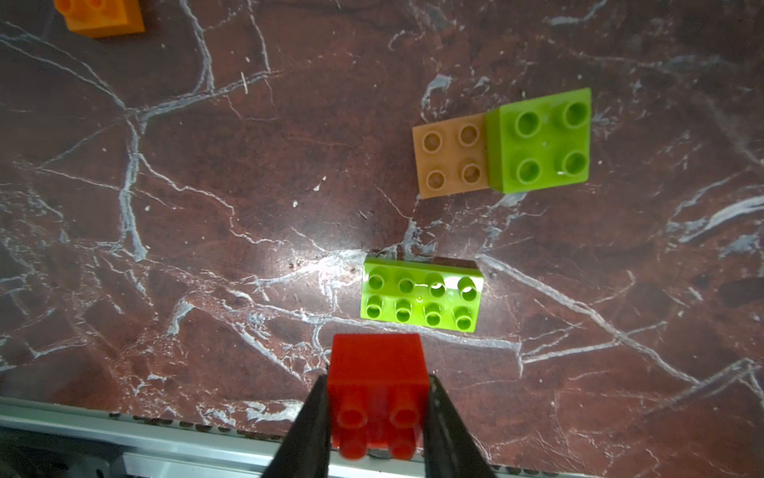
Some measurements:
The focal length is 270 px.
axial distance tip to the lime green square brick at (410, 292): 51 mm
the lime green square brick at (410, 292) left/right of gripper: right
